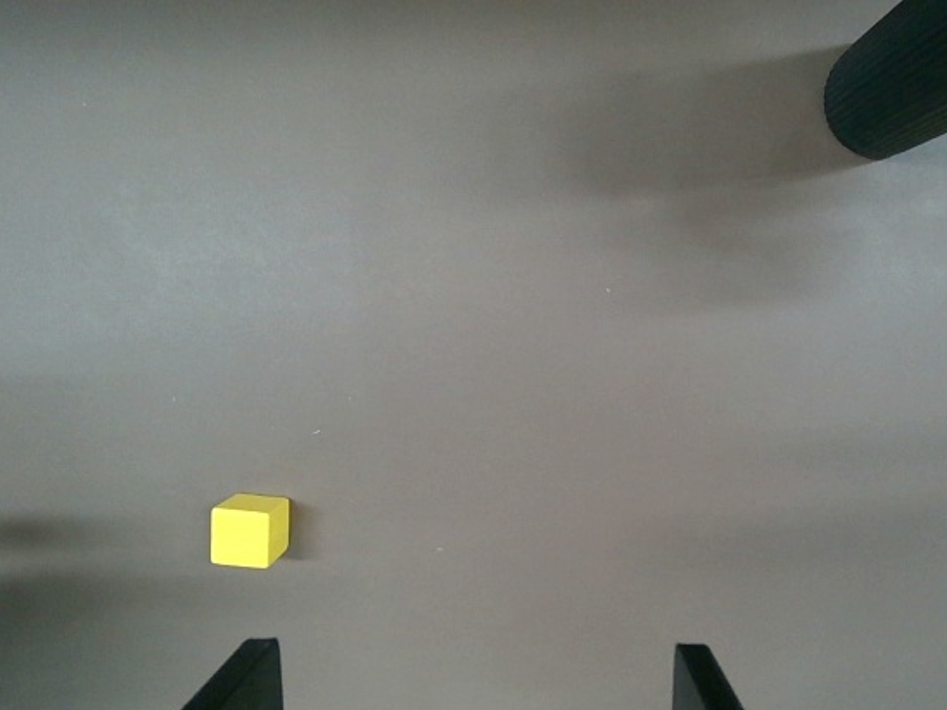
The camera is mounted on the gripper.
Question: With image x growing to the right, if the target is the black ribbed cylinder at column 940, row 64 and the gripper is at the block at column 249, row 522, is the error (target x minus gripper x) positive or negative?
Answer: positive

Question: If the picture were mirrored top-to-bottom, would the black ribbed cylinder at column 940, row 64 then sit nearer the top edge than the block at column 249, row 522?
Answer: no

Question: Taking horizontal pixel position as a number rising toward the right, does the block at column 249, row 522 score lower than the black ribbed cylinder at column 940, row 64?
Answer: yes

